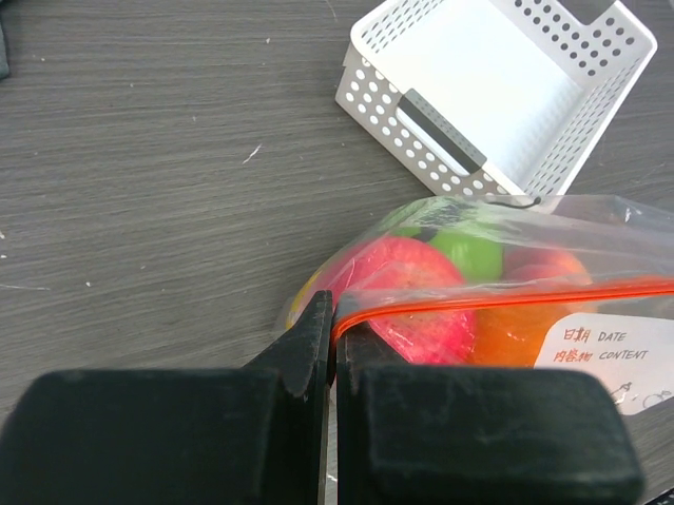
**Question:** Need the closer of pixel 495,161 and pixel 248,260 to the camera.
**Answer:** Pixel 248,260.

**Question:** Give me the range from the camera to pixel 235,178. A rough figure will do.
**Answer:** 34 centimeters.

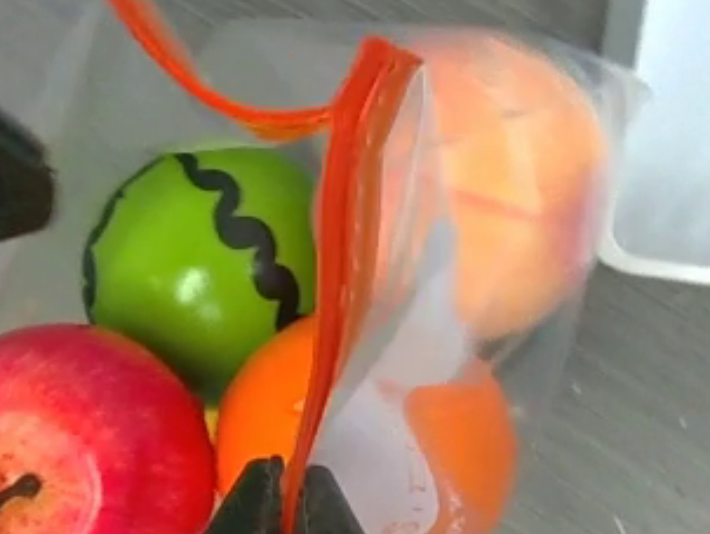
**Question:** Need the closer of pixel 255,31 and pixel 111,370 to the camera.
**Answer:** Pixel 111,370.

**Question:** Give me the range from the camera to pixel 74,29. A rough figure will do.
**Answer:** 43 centimeters.

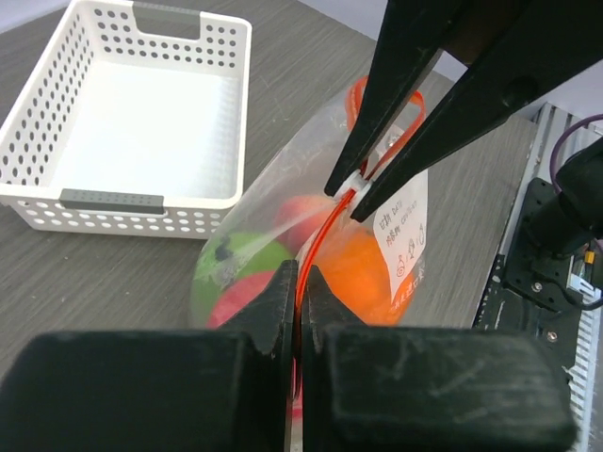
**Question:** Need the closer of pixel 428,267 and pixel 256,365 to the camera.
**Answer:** Pixel 256,365.

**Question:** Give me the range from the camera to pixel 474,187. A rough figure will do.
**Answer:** 50 centimeters.

